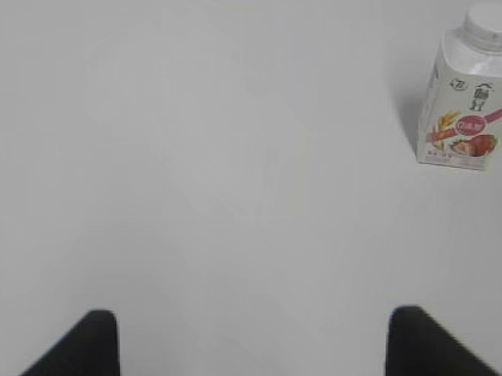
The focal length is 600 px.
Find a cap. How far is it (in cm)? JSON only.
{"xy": [494, 27], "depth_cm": 37.1}
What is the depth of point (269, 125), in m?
0.454
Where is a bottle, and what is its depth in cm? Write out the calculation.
Position in the image: (480, 70)
Endpoints: (453, 166), (499, 3)
Span in the image = √((499 - 453)² + (166 - 3)²) = 169 px
Physical span ≈ 10.9 cm
Distance = focal length · physical span / span in the image = 600 · 10.9 / 169 = 38.7 cm
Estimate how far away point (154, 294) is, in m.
0.359
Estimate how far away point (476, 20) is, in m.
0.378
